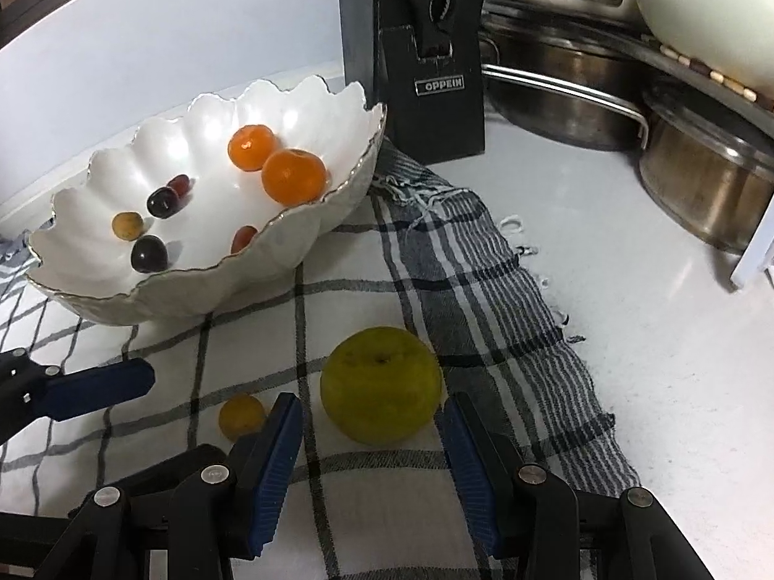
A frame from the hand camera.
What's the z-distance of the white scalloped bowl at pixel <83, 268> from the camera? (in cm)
about 22.7 centimetres
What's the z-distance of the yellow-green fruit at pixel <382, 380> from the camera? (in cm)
about 13.4 centimetres
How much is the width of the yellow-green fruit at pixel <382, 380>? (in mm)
about 46 millimetres
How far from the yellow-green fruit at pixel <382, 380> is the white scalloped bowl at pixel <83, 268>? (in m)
about 0.247 metres
